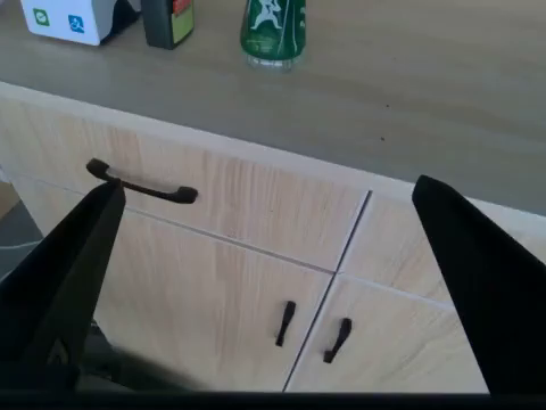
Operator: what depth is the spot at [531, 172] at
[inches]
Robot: Approximately 13.3 inches
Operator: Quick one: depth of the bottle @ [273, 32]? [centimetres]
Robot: Approximately 36.2 centimetres
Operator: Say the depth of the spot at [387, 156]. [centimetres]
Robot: Approximately 33.4 centimetres
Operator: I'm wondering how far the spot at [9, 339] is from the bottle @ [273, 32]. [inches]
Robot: Approximately 14.1 inches
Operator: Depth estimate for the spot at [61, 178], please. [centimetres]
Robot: Approximately 42.0 centimetres
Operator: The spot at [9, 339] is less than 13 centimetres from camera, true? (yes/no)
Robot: Yes
